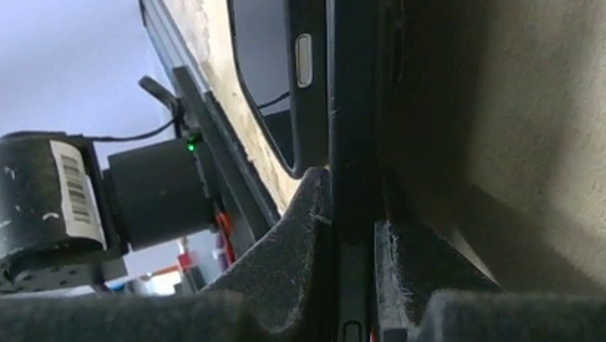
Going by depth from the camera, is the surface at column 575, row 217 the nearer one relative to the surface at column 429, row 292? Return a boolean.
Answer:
False
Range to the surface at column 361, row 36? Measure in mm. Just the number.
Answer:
84
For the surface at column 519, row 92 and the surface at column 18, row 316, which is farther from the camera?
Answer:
surface at column 519, row 92
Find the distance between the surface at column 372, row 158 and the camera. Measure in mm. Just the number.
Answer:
95
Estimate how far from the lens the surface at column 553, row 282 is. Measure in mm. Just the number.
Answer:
116
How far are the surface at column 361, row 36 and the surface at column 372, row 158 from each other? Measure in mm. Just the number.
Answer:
20
